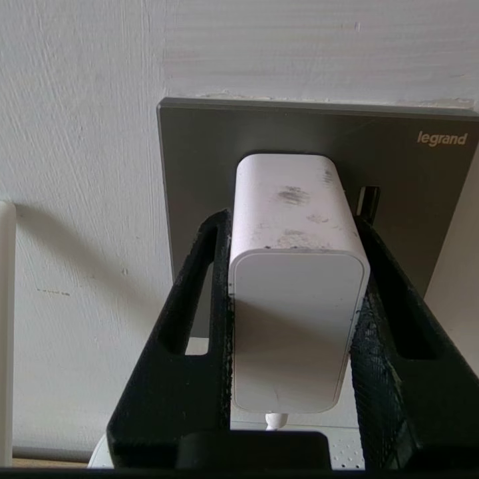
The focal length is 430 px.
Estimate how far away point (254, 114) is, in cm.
11.7
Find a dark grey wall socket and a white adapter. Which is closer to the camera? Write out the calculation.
Dark grey wall socket: pixel (408, 173), depth: about 12.3 cm
White adapter: pixel (297, 279), depth: about 9.3 cm
Depths: 9.3 < 12.3
Closer to the camera: white adapter
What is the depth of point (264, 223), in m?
0.097
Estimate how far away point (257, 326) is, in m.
0.101
